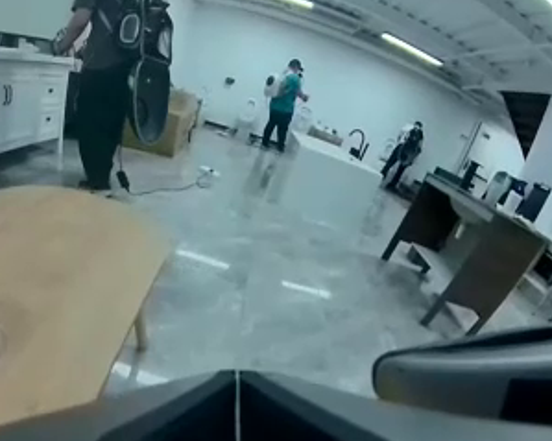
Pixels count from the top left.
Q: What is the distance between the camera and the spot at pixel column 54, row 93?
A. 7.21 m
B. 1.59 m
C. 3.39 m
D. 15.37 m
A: B
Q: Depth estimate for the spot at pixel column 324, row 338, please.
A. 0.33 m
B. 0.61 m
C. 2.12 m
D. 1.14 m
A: D
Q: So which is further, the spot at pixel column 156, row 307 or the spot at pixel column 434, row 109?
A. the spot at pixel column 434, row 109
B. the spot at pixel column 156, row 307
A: A
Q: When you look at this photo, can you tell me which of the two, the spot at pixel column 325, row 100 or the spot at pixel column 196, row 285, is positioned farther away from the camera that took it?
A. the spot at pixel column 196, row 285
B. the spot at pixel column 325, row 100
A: B
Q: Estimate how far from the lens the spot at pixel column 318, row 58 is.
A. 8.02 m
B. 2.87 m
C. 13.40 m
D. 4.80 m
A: D
